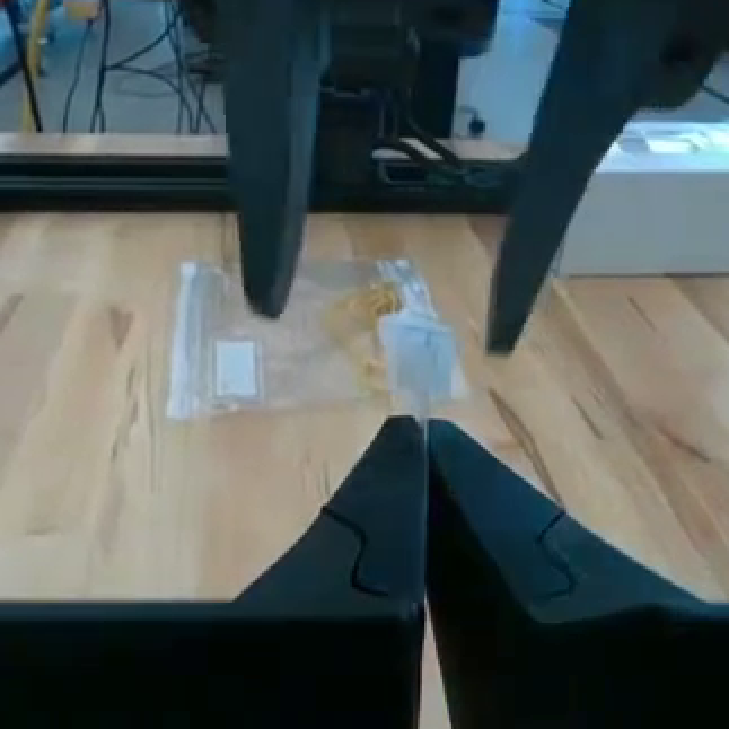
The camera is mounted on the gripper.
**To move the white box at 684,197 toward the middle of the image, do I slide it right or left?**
Left.

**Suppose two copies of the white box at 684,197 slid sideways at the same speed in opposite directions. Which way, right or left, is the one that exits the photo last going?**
Left.

